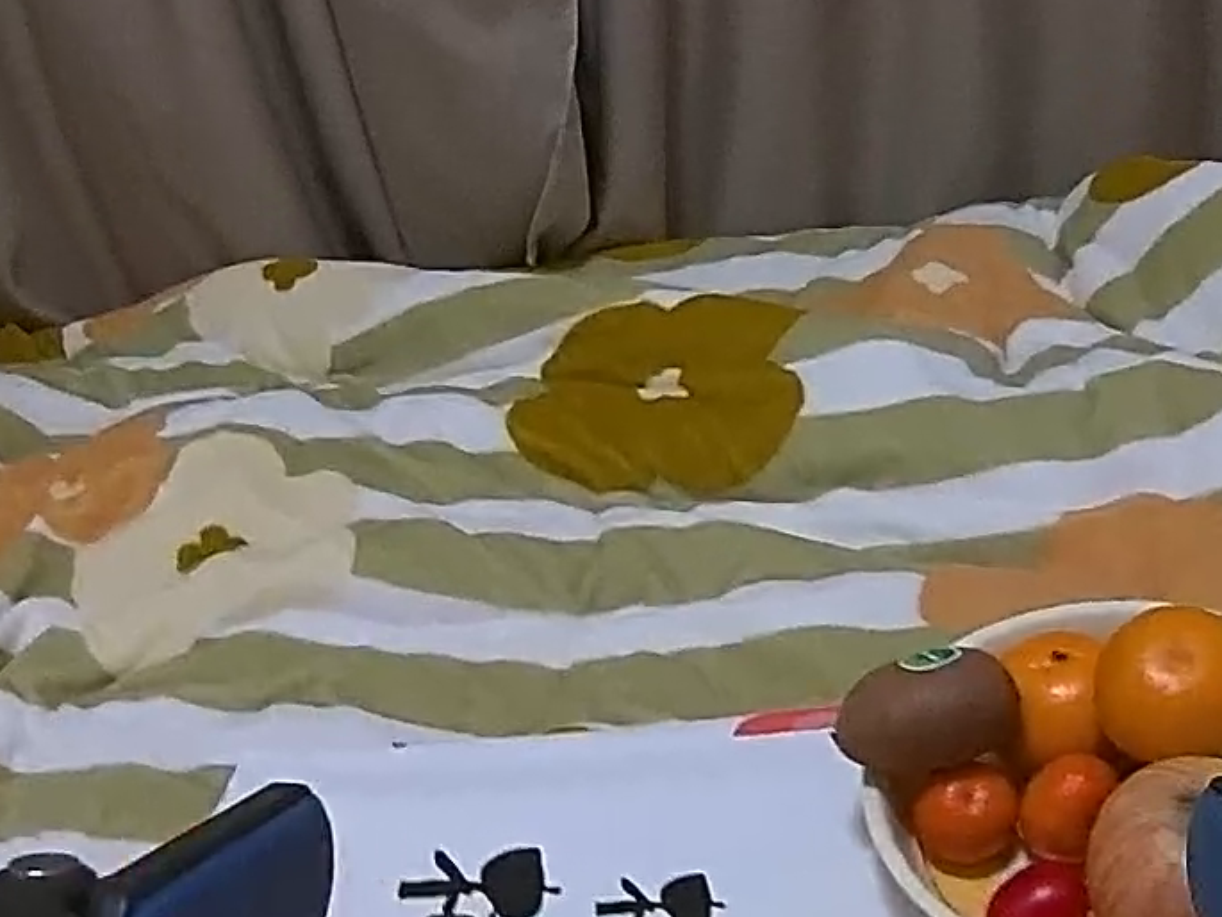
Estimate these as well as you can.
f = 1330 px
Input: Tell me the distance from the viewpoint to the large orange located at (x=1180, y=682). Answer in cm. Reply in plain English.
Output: The large orange located at (x=1180, y=682) is at a depth of 43.6 centimeters.
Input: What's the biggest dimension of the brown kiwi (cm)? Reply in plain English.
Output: The true length of the brown kiwi, not its pixel size, is 6.5 centimeters.
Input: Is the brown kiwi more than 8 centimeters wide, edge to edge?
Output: no
